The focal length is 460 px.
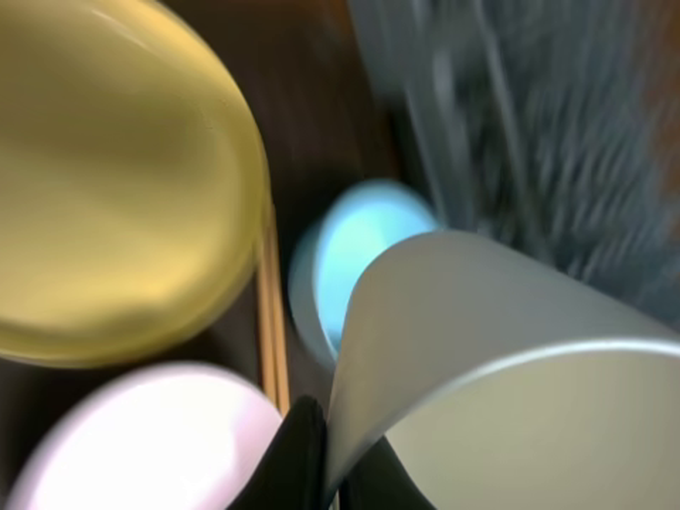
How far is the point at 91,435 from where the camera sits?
0.20 metres

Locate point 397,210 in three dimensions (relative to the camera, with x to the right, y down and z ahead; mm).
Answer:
(37, -29, 305)

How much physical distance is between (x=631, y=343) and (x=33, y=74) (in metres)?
0.26

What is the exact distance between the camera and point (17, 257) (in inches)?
7.93

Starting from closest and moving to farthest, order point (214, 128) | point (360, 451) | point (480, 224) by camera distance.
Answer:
point (360, 451)
point (214, 128)
point (480, 224)

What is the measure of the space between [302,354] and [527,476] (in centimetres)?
18.4

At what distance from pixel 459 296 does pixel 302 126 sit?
255 mm

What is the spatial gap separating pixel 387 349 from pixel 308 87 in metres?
0.28

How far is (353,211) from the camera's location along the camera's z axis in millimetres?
285

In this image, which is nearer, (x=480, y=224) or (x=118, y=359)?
(x=118, y=359)

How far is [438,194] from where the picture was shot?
34.6 centimetres

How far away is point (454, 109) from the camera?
12.89 inches

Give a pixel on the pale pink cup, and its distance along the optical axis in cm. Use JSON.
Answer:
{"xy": [149, 439], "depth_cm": 22.2}

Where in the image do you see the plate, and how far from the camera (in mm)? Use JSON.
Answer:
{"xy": [51, 169], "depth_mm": 216}

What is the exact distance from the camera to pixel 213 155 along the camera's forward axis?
269mm

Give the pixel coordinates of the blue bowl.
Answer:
(353, 269)

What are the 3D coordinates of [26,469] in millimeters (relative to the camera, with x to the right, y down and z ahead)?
(-137, 94, 193)

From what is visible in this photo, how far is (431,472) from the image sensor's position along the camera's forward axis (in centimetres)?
12.8

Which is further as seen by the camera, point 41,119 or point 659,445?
point 41,119

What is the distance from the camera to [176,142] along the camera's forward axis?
259mm
